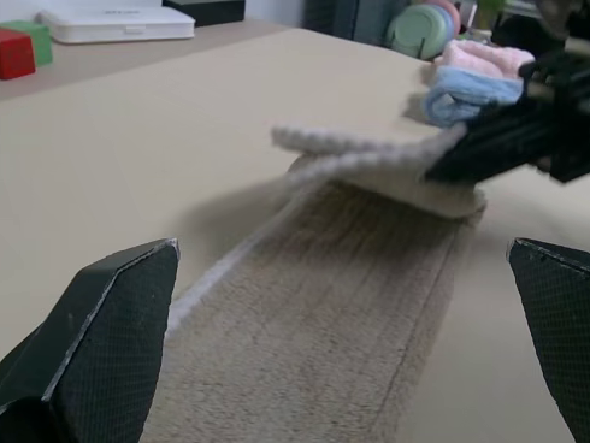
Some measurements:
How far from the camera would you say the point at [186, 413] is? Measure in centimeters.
17.5 centimeters
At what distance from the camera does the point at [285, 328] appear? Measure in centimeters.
21.9 centimeters
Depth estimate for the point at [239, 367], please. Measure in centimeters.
19.7 centimeters
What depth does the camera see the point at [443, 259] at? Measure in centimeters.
28.7 centimeters
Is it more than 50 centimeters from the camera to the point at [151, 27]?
yes
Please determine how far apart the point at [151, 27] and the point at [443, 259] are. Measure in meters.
0.560 meters
